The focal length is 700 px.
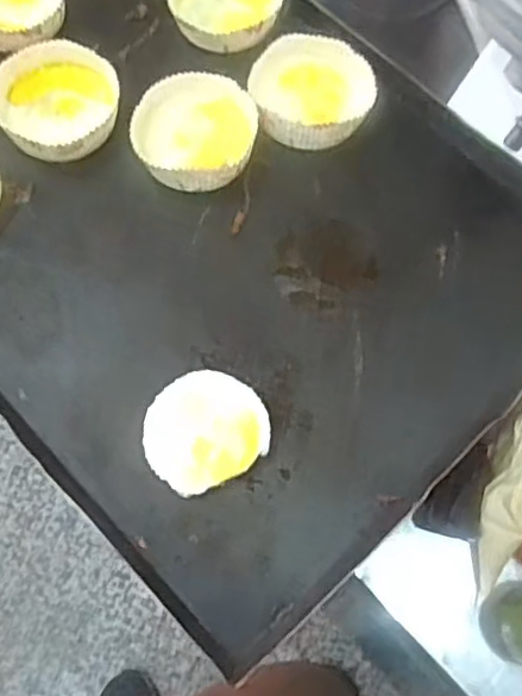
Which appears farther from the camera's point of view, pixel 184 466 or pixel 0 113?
pixel 0 113

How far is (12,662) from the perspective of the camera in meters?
1.35

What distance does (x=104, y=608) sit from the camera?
1.40 m

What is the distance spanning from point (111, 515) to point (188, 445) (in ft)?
0.22

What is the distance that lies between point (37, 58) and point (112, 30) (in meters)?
0.09

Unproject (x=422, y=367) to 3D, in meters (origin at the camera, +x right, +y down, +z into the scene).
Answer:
(0.114, 0.014, 0.496)

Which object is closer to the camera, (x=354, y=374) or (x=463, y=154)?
(x=354, y=374)

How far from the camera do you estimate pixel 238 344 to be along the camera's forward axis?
0.49 meters

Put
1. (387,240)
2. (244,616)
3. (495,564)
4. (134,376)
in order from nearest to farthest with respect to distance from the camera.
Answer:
(244,616), (134,376), (387,240), (495,564)

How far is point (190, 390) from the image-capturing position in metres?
0.47

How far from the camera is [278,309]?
1.663ft

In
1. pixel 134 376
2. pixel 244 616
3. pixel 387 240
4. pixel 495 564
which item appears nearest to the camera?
pixel 244 616

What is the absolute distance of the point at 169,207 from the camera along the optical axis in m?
0.54

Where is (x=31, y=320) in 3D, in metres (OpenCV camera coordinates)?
(-0.163, -0.019, 0.497)

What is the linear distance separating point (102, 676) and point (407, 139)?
1217 millimetres

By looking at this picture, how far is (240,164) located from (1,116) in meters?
0.19

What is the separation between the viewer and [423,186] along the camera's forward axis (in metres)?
0.55

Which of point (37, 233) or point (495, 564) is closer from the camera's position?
point (37, 233)

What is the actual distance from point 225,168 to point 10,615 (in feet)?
3.90

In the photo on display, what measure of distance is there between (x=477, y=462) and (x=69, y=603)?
1.04 metres

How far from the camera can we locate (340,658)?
1.40 m

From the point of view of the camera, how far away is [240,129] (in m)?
0.54

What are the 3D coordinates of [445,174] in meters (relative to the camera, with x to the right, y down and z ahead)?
(0.141, -0.133, 0.546)
